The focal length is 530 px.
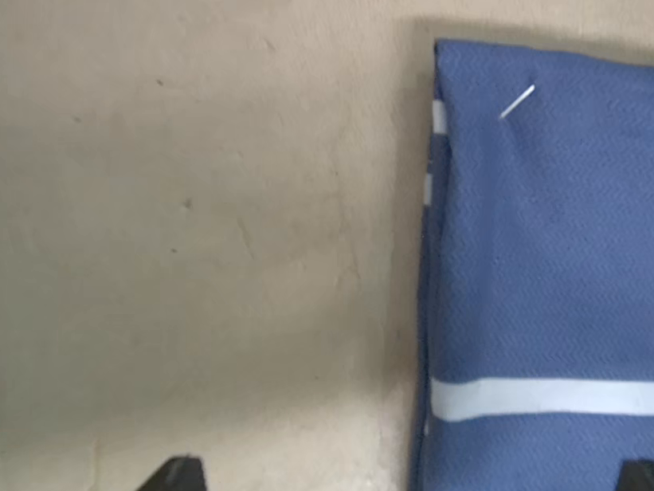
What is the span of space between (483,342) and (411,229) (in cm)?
3.4

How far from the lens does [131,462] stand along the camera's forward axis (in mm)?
153

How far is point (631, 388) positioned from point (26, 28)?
0.605ft

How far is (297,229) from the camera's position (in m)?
0.148

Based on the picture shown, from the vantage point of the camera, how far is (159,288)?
0.150 meters

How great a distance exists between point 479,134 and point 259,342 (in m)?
0.078

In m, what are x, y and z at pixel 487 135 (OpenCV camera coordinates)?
(0.044, -0.028, 0.139)

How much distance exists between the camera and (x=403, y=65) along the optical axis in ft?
0.472

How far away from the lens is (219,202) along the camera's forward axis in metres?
0.148

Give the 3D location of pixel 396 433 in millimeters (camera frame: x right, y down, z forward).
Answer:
(20, 47, 150)

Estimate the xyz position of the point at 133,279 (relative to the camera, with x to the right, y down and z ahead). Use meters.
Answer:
(-0.048, 0.007, 0.150)

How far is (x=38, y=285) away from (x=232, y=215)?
1.95 inches

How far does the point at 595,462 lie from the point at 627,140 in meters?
0.084

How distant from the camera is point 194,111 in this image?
14.7cm

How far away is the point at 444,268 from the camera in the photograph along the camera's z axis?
140 mm

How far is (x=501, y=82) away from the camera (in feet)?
0.449

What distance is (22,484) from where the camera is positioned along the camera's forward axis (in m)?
0.154

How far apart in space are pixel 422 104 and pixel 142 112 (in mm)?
74
